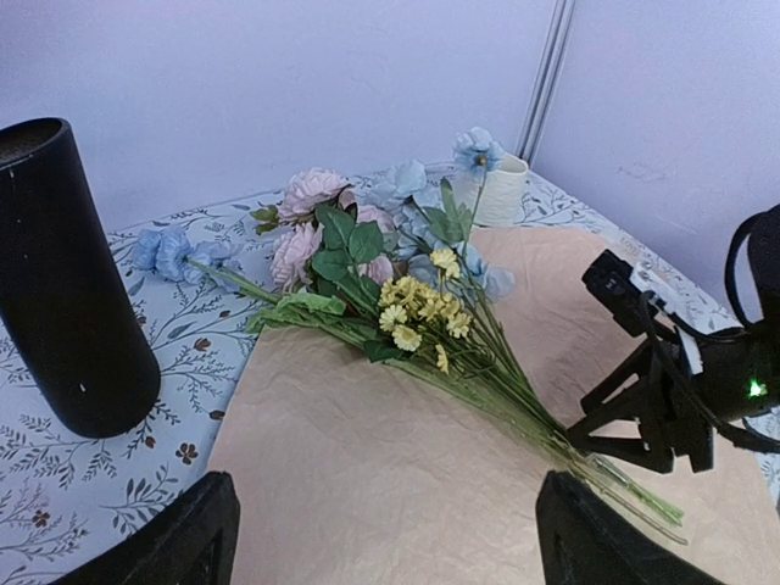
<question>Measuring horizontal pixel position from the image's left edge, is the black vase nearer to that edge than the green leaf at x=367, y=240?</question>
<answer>yes</answer>
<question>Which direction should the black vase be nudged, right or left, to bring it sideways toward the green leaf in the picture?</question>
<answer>right</answer>
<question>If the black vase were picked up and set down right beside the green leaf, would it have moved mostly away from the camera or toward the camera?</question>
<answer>away from the camera</answer>
